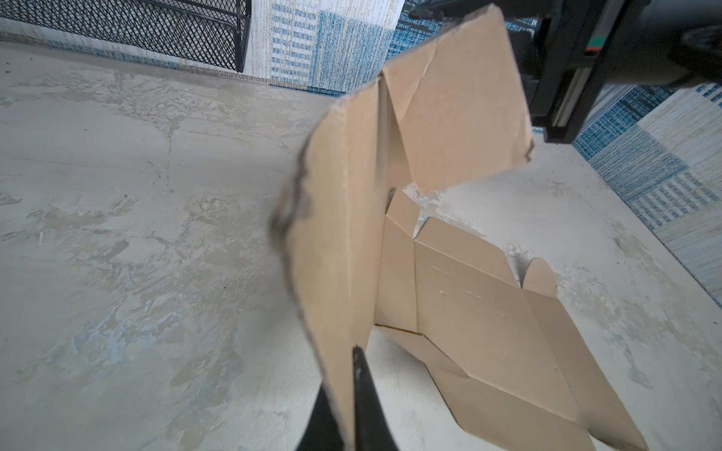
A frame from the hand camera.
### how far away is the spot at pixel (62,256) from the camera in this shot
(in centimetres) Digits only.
21

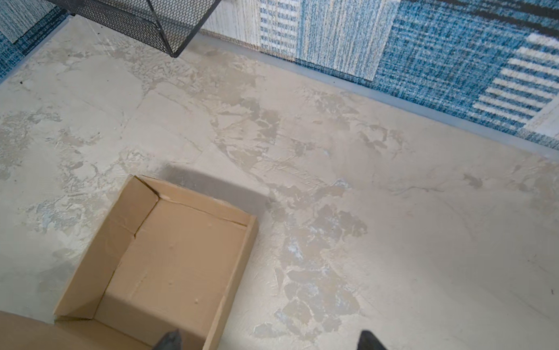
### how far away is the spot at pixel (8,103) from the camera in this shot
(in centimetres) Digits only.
44

